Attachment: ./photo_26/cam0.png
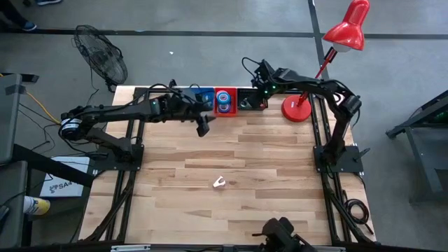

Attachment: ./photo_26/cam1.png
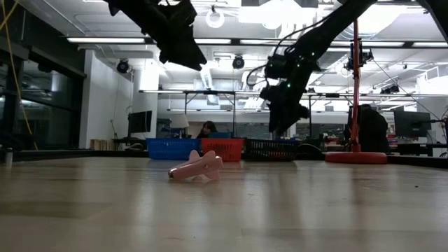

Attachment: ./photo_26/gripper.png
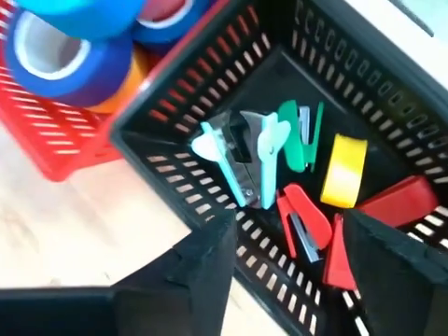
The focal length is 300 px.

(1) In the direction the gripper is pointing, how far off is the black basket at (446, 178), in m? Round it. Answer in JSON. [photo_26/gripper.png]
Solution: {"result_m": 0.04}
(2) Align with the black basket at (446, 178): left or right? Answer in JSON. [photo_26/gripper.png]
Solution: {"result": "right"}
